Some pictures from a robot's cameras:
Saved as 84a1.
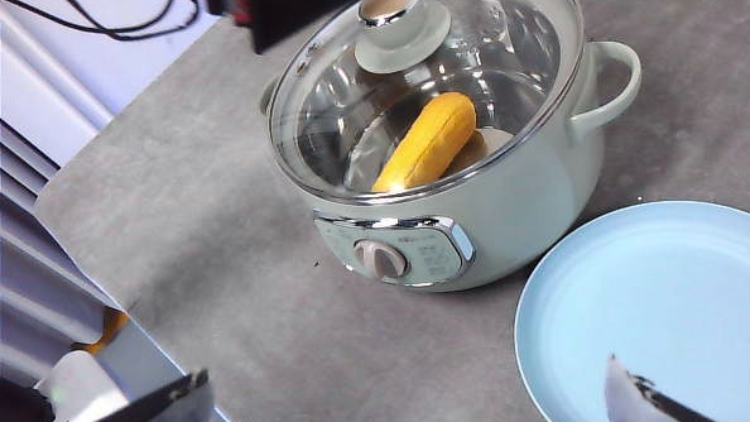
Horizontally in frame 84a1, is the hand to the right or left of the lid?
left

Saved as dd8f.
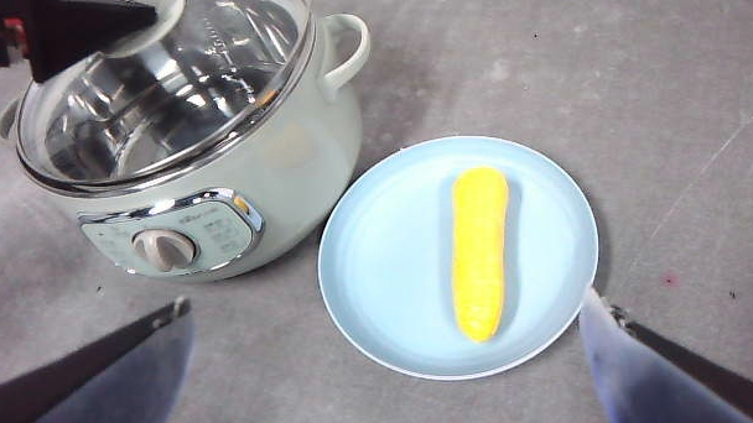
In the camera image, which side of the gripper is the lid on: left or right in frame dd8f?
left

